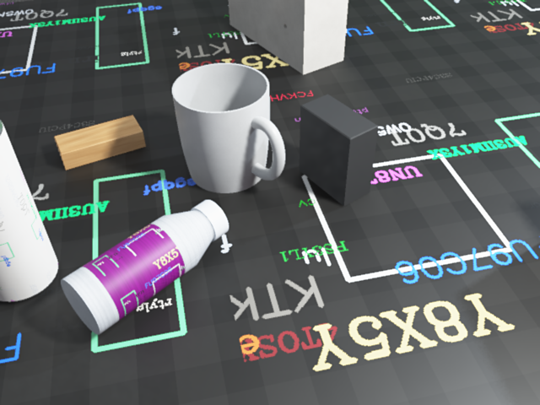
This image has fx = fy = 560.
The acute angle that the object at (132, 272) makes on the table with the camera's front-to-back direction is 45°.
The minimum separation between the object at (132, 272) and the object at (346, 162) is 10.2 centimetres.
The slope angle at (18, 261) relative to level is 90°.
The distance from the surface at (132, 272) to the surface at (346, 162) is 18.6 centimetres.
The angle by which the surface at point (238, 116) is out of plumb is 0°.
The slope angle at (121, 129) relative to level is 0°.
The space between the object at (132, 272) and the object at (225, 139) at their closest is 4.1 centimetres.
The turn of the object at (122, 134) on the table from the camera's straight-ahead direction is 64°.
